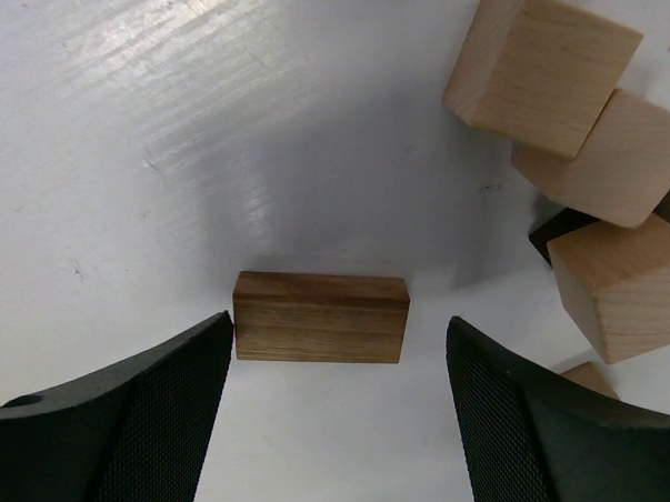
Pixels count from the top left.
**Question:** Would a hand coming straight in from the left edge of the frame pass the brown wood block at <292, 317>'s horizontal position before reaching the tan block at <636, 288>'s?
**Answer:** Yes.

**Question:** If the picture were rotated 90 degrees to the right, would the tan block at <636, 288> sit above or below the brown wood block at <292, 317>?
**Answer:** Below.

